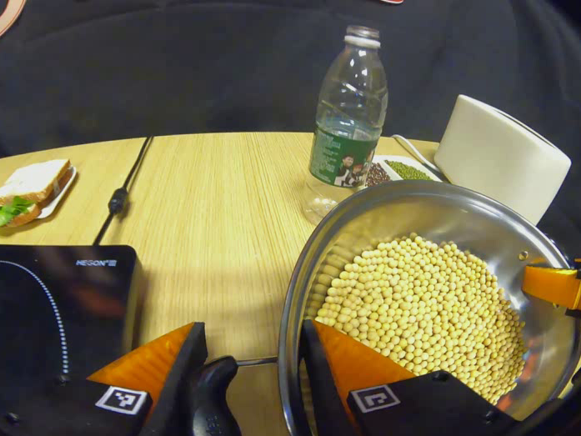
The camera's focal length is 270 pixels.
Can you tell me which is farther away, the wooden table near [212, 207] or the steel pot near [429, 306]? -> The wooden table.
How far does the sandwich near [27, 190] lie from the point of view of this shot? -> 20.6 centimetres.
